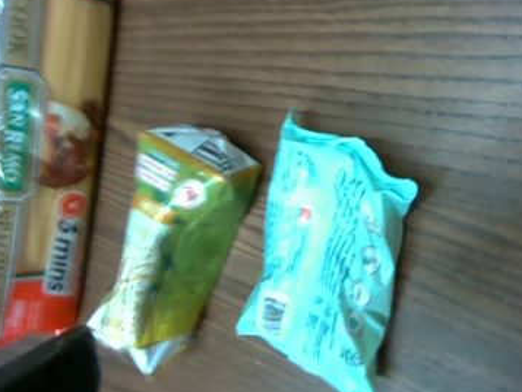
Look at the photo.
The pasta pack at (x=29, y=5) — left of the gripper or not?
Yes.
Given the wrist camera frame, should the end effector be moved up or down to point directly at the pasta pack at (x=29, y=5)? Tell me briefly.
Should be up.
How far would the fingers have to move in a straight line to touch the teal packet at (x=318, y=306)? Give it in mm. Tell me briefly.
About 136 millimeters straight-line.
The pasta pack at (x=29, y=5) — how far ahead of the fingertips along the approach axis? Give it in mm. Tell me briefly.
208 millimeters forward.
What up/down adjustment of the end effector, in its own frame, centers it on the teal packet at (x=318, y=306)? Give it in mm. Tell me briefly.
It's 78 millimeters down in the gripper's frame.
